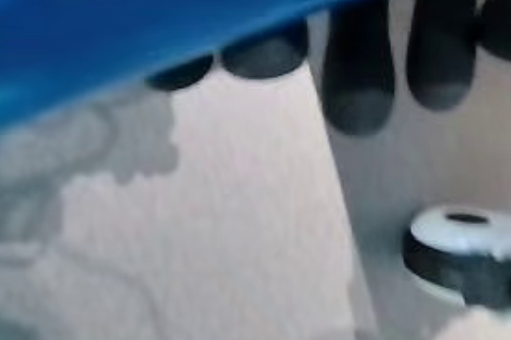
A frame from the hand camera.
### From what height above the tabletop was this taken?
409 millimetres

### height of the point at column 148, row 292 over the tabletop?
0 millimetres

